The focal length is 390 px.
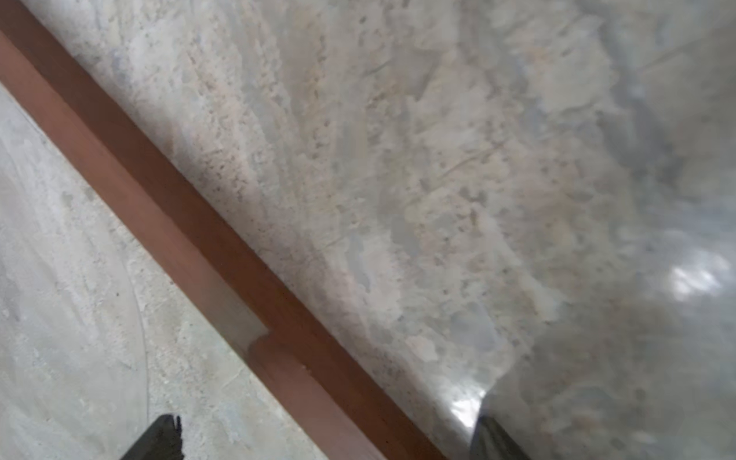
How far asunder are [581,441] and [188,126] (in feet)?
0.404

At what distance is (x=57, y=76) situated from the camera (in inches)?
4.37

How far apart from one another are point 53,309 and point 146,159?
3.99 inches

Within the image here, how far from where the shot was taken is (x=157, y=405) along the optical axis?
14.8 centimetres

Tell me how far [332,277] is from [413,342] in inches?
1.01

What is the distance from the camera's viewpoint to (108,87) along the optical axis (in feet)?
0.380

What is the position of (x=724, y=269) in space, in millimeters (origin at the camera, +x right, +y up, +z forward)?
(61, -6, 75)

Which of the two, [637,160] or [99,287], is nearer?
[637,160]

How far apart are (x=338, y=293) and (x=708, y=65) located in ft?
0.273

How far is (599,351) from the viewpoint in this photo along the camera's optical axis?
86 millimetres

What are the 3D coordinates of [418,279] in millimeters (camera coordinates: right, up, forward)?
(11, -11, 96)

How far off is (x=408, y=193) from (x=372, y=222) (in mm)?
12

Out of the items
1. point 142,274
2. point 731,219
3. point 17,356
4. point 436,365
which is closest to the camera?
point 731,219

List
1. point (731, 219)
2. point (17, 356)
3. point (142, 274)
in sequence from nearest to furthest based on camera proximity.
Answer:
point (731, 219)
point (142, 274)
point (17, 356)

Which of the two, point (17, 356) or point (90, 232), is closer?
point (90, 232)

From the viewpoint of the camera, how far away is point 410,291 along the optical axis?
0.097 m

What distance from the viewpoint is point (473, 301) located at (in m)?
0.092

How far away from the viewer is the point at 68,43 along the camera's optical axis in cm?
11.7

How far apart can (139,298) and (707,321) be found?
15.6 centimetres

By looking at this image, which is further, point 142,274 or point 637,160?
point 142,274

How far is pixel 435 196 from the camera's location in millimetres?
89

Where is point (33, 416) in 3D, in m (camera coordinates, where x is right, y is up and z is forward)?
(-0.178, -0.093, 0.193)

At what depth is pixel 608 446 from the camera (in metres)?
0.090
